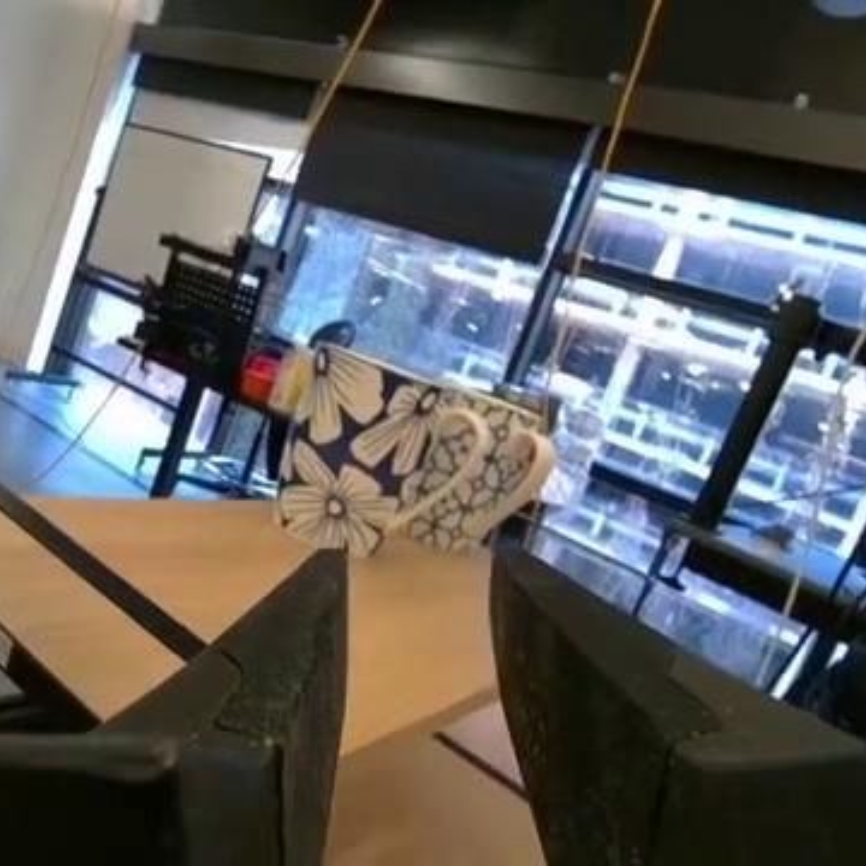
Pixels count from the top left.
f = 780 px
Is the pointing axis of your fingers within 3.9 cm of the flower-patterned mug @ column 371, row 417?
no

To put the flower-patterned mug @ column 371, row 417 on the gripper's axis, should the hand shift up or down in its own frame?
down

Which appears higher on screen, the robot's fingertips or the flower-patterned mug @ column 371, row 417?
the flower-patterned mug @ column 371, row 417

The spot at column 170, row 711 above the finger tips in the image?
no

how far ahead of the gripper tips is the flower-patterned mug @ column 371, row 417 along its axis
11.6 in

